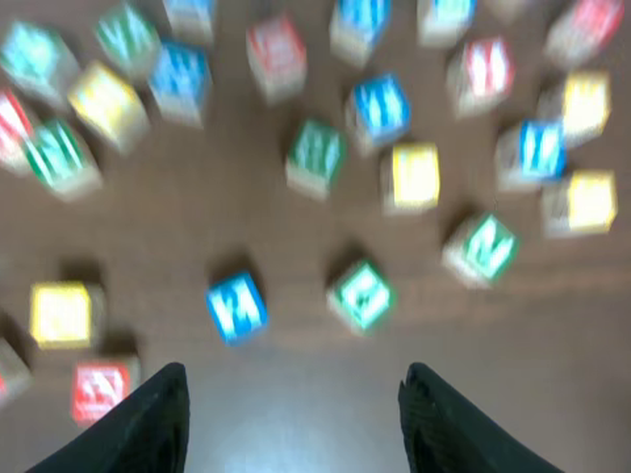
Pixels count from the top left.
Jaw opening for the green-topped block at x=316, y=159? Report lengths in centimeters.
3.2 cm
